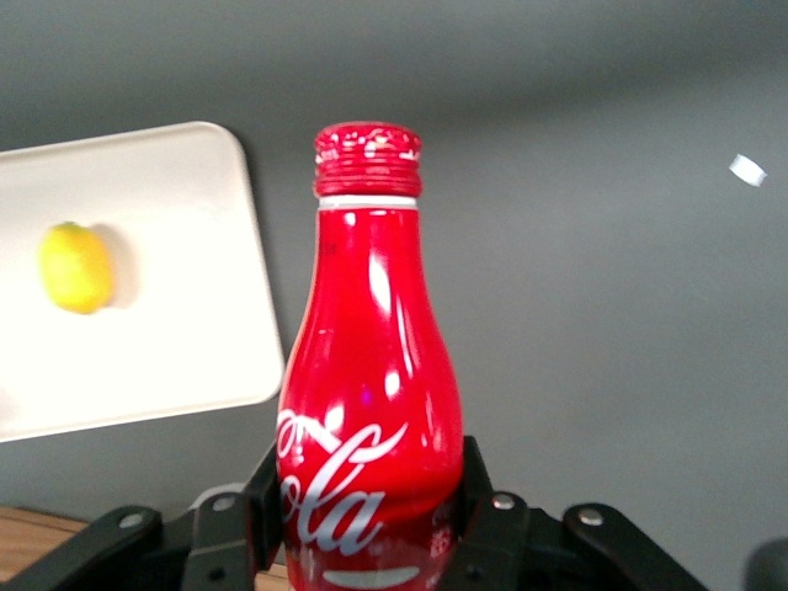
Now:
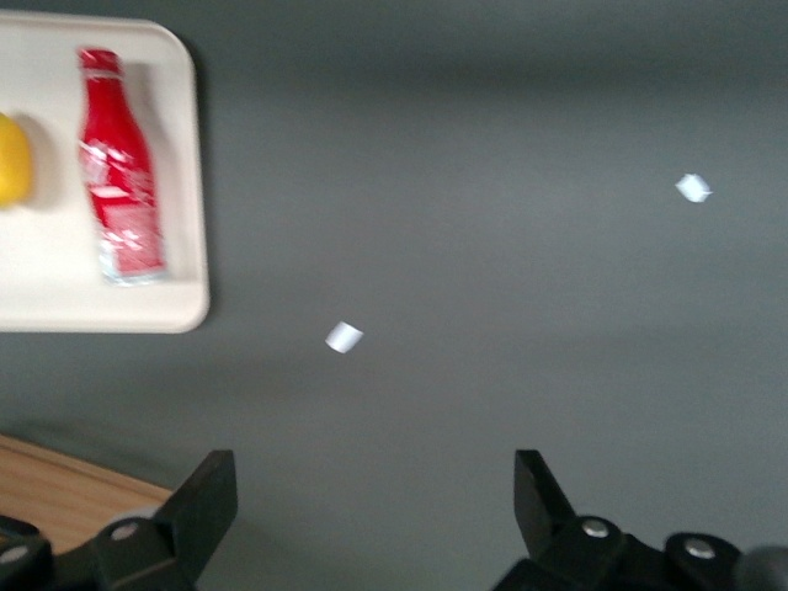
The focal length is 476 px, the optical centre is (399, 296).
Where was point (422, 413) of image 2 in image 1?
[510, 446]
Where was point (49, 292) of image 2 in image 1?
[138, 382]
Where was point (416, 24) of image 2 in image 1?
[440, 71]
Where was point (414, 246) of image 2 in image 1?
[473, 280]
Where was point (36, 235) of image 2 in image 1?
[121, 331]
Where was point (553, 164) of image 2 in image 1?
[597, 175]
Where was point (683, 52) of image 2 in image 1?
[708, 42]
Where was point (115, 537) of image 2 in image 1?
on the gripper
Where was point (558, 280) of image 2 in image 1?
[625, 288]
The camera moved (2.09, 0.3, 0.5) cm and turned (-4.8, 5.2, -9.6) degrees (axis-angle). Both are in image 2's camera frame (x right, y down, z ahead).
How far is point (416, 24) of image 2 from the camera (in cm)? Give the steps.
In image 1: (440, 71)
Lens distortion: small
Without the rotation = (440, 71) rotated by (4.8, -5.2, 9.6) degrees = (439, 29)
Parallax in x = 439 - 416 = 23 px
Pixels from centre = 439 - 399 = 40 px
Depth = (focal length * move right - pixels from centre * move ahead) / parallax = (476 * 2.09 - 40 * 0.5) / 23 = (994.84 - 20) / 23 = 974.84 / 23 = 42.4 cm
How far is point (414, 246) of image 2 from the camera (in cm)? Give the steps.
In image 1: (473, 280)
Lens distortion: small
Without the rotation = (473, 280) rotated by (4.8, -5.2, 9.6) degrees = (435, 249)
Parallax in x = 435 - 414 = 21 px
Pixels from centre = 435 - 399 = 36 px
Depth = (focal length * move right - pixels from centre * move ahead) / parallax = (476 * 2.09 - 36 * 0.5) / 21 = (994.84 - 18) / 21 = 976.84 / 21 = 46.5 cm
